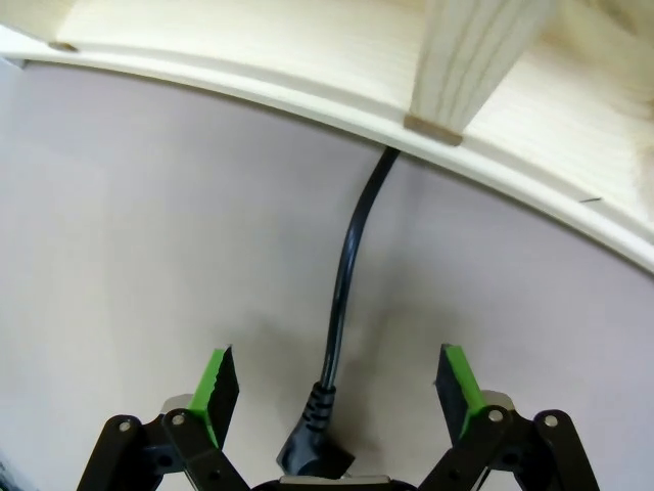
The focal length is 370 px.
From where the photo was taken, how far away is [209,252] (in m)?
0.19

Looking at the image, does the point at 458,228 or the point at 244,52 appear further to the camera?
the point at 458,228

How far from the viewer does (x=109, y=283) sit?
0.21 metres

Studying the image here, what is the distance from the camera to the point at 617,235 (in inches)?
4.28

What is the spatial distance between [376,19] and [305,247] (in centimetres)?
11.2

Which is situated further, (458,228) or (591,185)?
(458,228)

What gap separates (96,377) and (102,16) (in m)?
0.23

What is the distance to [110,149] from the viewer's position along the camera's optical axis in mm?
202

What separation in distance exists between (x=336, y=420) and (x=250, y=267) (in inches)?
3.74

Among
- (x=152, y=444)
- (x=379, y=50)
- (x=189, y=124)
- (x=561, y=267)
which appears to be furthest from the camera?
(x=189, y=124)

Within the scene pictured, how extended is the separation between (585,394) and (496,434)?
13.5cm

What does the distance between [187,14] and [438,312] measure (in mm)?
177

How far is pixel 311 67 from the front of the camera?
11.4cm

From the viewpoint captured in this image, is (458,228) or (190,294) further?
(190,294)

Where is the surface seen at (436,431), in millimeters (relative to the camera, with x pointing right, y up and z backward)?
(59, -96, -179)

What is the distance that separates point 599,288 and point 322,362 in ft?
0.51

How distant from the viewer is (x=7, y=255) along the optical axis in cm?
22.6

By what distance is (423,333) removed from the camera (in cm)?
17.7

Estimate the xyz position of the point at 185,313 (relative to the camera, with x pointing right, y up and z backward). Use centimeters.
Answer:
(-8.1, -3.4, -19.8)

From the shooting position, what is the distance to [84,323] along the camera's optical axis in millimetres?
213

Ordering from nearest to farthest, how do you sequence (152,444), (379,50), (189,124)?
1. (152,444)
2. (379,50)
3. (189,124)

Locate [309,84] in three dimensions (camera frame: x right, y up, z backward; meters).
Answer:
(-0.006, 0.058, -0.118)

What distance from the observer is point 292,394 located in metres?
0.19
